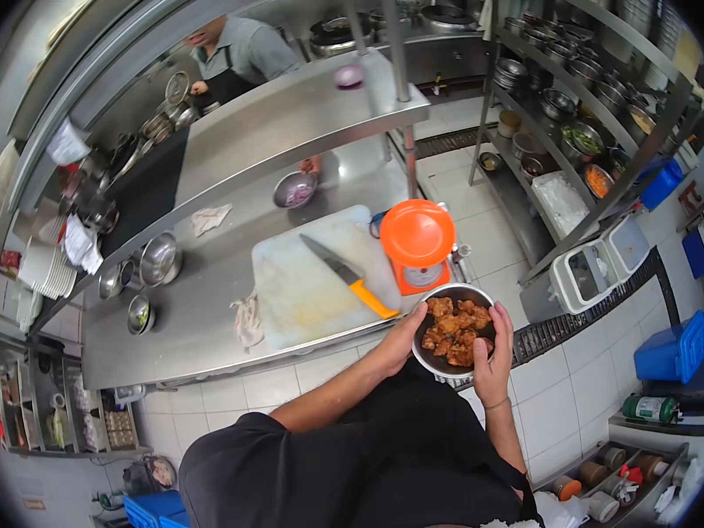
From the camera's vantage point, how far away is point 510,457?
12.73 inches

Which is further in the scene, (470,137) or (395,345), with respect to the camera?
(470,137)

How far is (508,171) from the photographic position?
144.4cm

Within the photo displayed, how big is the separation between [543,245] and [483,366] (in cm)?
132.8

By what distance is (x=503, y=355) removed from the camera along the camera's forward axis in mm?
383

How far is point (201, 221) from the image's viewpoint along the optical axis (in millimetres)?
941

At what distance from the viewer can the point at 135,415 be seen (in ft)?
4.959

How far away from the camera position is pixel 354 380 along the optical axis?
43.0cm

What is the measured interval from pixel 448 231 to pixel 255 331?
0.585 metres

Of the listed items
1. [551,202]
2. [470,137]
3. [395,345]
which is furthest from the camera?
[470,137]

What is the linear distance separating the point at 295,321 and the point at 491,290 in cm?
128.3

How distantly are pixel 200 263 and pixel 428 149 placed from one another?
1.818 m

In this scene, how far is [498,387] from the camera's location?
374mm

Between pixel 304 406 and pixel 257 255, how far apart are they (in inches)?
20.93

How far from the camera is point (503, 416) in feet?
1.182

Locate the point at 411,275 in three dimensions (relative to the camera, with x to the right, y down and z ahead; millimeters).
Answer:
(153, 28, 686)

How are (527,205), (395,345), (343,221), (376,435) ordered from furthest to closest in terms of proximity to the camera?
(527,205) > (343,221) > (395,345) > (376,435)

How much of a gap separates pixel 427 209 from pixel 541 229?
122.1cm

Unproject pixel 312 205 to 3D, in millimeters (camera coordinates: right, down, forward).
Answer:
(-129, -195, 878)

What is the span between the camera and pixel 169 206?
1.445 ft

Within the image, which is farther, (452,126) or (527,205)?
(452,126)

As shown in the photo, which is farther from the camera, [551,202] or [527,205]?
[527,205]

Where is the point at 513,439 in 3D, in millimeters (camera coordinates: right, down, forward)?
(294, 315, 347)
